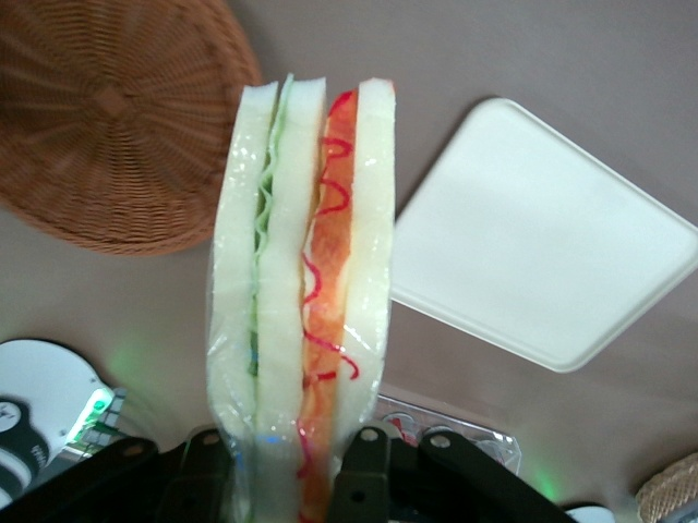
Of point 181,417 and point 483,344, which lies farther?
point 181,417

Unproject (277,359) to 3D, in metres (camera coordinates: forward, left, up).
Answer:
(0.108, 0.019, -0.023)

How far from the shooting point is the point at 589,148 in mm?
458

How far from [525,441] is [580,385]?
0.501ft

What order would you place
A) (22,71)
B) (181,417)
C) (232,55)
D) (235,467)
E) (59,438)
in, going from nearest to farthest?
(235,467) → (232,55) → (22,71) → (59,438) → (181,417)

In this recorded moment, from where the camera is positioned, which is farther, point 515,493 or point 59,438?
point 59,438

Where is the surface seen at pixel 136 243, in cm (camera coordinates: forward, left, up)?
(43.6, 22.3, 2.4)

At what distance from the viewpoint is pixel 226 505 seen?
98 mm

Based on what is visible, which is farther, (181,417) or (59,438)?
(181,417)

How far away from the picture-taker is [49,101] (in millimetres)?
395

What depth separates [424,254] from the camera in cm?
52.0

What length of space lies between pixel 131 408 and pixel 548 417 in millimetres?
673

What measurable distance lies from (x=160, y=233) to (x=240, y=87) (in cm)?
17.5

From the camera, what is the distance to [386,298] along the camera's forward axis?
113mm

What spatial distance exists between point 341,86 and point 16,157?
32.7 centimetres

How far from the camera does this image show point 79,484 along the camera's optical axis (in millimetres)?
95

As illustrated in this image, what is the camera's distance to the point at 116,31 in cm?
36.5

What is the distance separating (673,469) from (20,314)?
3.630 feet

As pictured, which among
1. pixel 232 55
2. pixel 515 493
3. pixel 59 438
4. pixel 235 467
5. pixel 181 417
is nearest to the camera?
pixel 515 493

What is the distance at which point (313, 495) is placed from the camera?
0.356ft

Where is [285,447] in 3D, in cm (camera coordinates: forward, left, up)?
(10.7, 1.7, -4.6)

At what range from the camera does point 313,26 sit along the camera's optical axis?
385 mm

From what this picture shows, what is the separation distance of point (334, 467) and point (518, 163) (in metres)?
0.434
